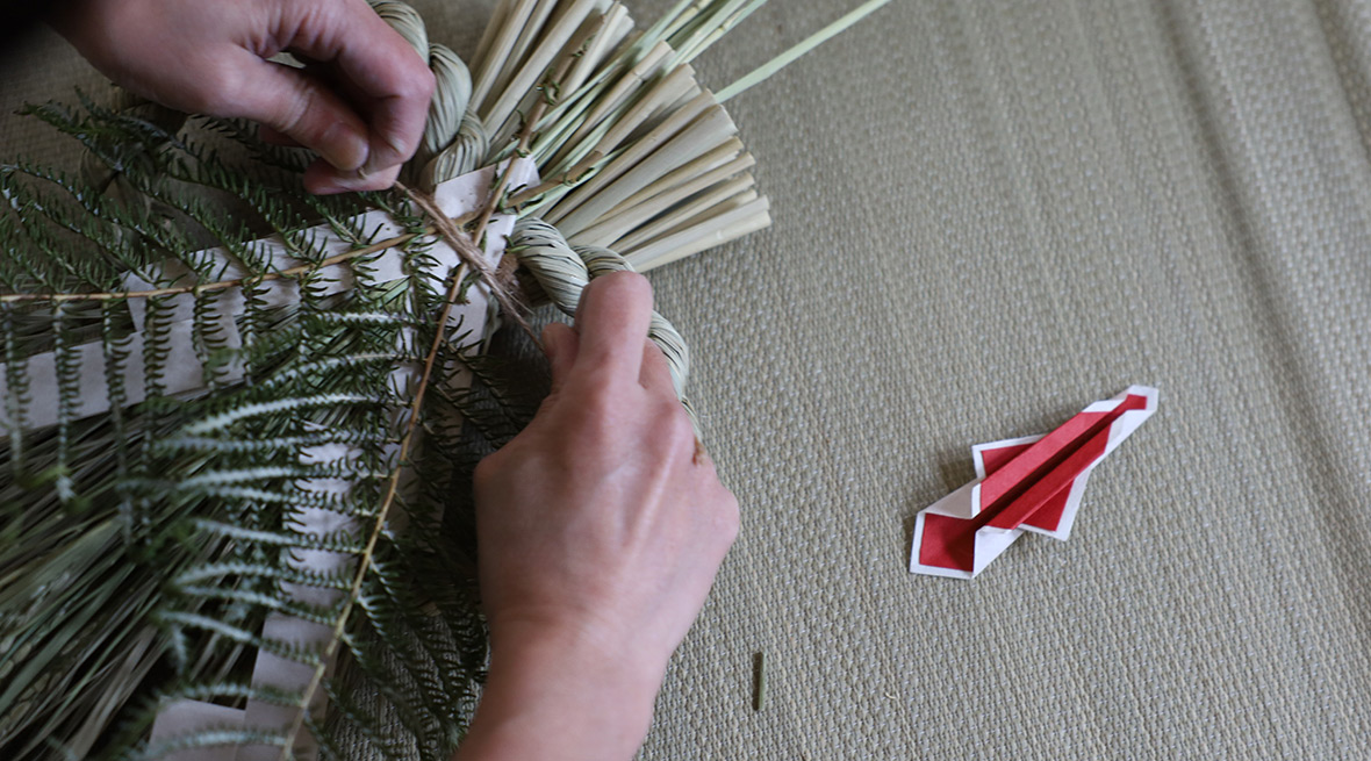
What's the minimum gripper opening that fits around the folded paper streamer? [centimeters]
Roughly 4.3 centimeters.
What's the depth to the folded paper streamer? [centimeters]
The folded paper streamer sits about 41.7 centimeters away.
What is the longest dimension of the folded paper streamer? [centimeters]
Best guess, 11.0 centimeters.
